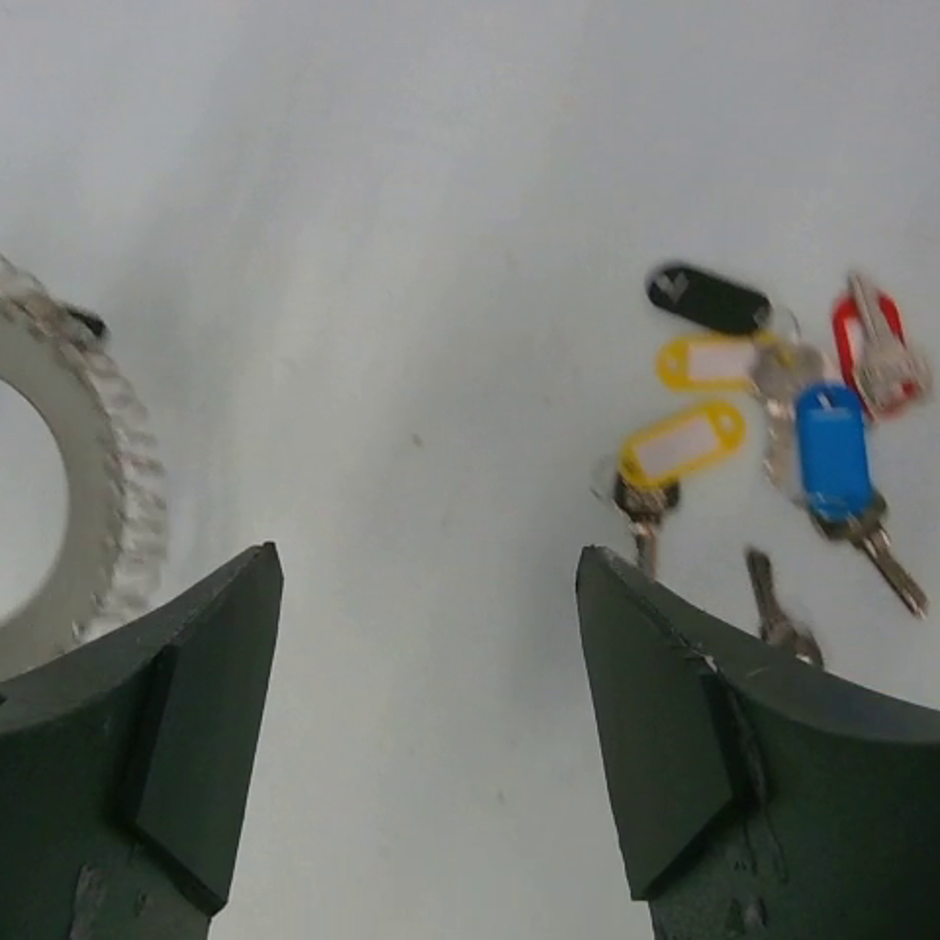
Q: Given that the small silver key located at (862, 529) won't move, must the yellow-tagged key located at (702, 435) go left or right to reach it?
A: right
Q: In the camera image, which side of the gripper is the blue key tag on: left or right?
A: right
